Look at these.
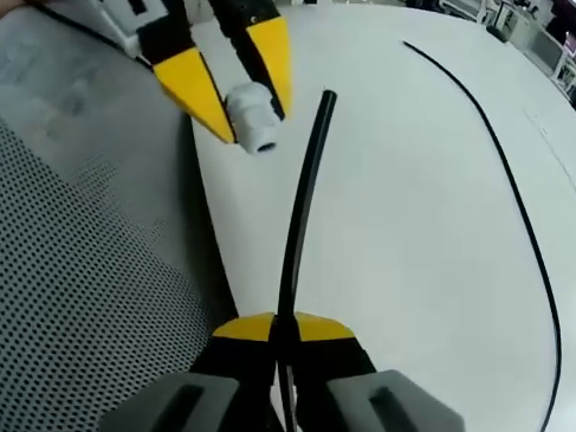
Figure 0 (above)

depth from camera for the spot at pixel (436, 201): 20.2 cm
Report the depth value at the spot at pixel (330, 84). 27.3 cm
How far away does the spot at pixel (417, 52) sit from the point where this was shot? 32.7 cm
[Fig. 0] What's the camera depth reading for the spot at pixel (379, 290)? 17.2 cm
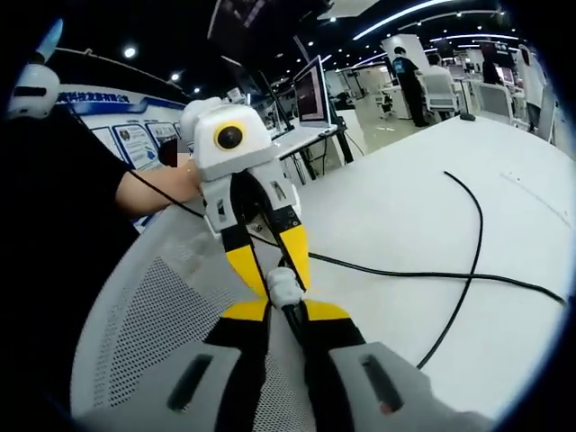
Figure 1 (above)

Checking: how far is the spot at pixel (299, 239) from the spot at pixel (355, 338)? 8.8 cm
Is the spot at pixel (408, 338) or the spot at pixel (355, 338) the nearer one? the spot at pixel (355, 338)
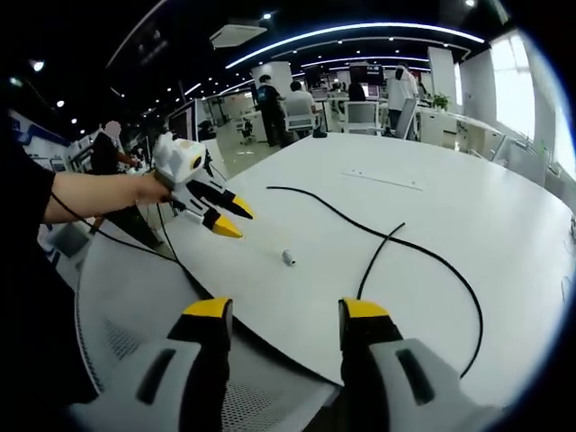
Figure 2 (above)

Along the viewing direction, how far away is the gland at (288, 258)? 38.1 cm
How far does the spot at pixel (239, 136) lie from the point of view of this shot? 482.9 cm
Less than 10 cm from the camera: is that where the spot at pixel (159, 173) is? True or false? false
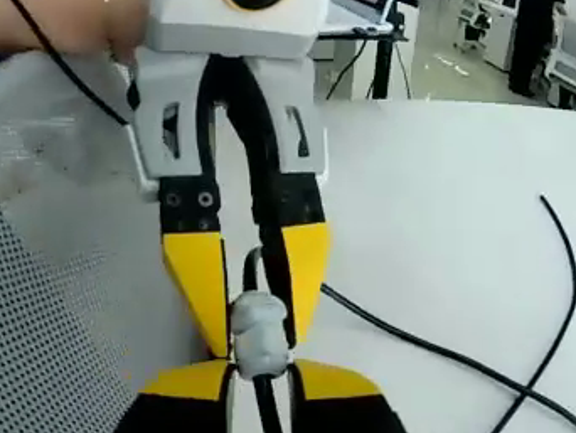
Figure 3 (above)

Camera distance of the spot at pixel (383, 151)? 49.1 cm
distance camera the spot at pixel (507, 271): 32.5 cm
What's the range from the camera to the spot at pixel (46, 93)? 19.0 cm
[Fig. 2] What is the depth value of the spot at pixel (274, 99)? 313.8 cm
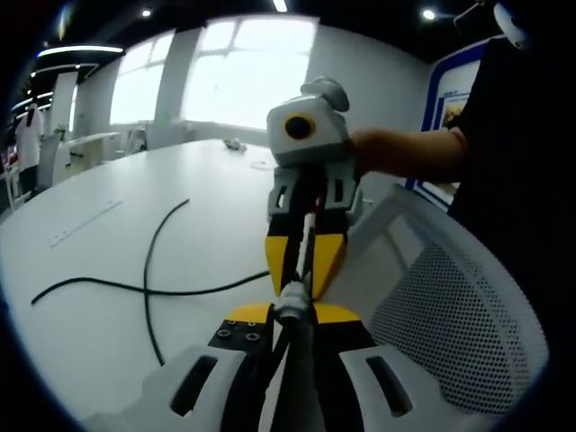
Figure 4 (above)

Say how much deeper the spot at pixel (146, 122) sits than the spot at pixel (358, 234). 185.7 cm
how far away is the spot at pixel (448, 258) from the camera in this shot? 14.4 cm
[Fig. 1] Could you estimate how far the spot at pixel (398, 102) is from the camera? 302.3 cm
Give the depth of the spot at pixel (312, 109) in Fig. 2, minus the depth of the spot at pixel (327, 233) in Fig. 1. 228.7 cm
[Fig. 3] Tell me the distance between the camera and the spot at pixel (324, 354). 26.5 cm
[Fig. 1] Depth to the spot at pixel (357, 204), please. 42.9 cm
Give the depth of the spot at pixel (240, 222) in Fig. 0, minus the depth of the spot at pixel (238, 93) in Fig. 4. -179.7 cm
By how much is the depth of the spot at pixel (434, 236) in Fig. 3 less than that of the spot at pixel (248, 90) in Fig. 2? 444.2 cm
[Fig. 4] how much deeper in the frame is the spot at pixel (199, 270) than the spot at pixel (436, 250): 14.4 cm
